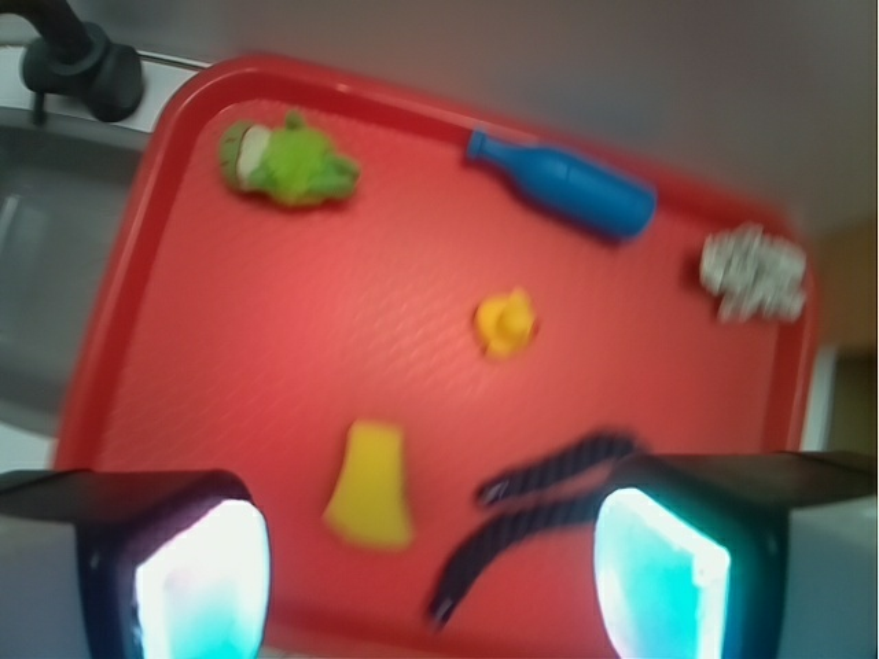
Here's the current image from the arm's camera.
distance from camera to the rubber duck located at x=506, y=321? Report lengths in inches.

9.6 in

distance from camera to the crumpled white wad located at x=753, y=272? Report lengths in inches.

10.0 in

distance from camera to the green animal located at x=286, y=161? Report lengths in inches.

9.1 in

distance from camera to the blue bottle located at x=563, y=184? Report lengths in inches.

9.9 in

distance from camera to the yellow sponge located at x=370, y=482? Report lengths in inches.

8.6 in

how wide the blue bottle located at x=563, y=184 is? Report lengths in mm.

33 mm

